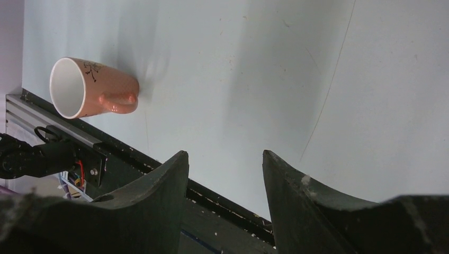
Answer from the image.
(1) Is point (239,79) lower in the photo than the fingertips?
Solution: No.
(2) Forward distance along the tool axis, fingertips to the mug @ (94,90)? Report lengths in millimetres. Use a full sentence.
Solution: In the pointing direction, the distance still to close between the jaws and the mug @ (94,90) is 145 mm.
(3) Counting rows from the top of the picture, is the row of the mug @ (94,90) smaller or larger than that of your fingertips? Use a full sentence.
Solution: The row number is smaller for the mug @ (94,90).
